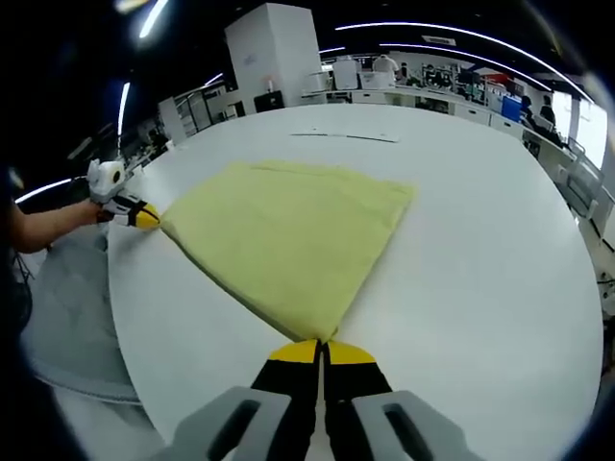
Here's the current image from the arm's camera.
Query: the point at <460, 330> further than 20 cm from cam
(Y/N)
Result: N.
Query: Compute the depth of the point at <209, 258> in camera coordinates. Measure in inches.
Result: 7.6
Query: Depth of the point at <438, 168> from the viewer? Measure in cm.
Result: 27.3
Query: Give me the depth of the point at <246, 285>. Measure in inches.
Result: 6.3
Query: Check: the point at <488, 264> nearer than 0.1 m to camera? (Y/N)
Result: N.
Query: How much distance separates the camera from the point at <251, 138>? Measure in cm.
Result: 57.6
